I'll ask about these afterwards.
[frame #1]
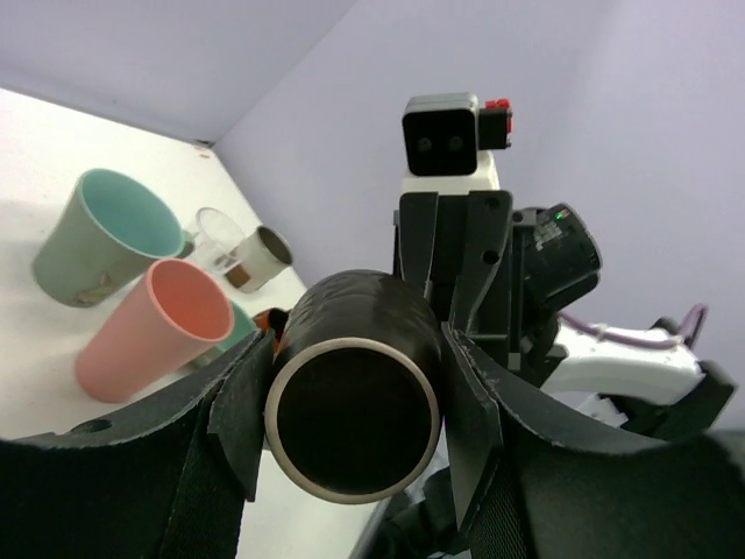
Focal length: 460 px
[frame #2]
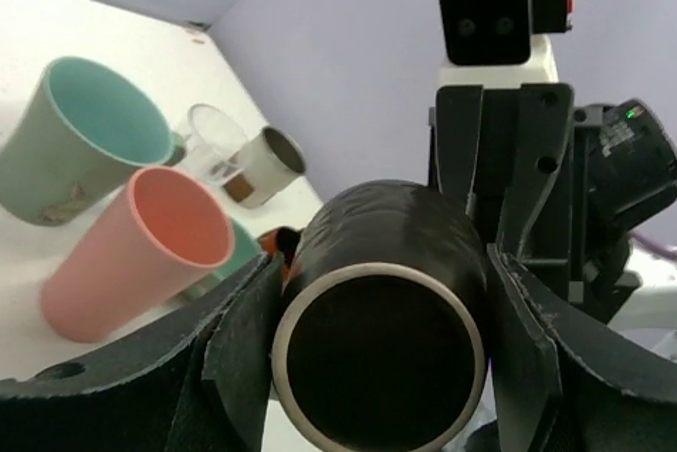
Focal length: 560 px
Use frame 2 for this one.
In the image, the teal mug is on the left.
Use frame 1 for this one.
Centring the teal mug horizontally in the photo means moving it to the right.
